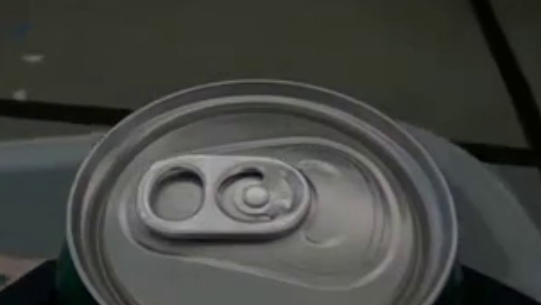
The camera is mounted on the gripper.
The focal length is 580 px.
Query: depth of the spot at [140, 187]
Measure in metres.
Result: About 0.08 m.
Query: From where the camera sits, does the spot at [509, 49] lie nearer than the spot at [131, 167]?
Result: No.
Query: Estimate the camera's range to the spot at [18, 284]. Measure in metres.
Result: About 0.09 m.
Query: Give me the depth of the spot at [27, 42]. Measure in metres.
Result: About 1.79 m.
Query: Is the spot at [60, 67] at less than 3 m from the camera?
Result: Yes.
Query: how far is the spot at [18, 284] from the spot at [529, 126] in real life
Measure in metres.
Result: About 1.90 m.
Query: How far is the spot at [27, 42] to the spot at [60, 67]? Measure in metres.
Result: About 0.17 m.
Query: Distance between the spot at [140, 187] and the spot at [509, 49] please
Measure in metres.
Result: About 2.20 m.
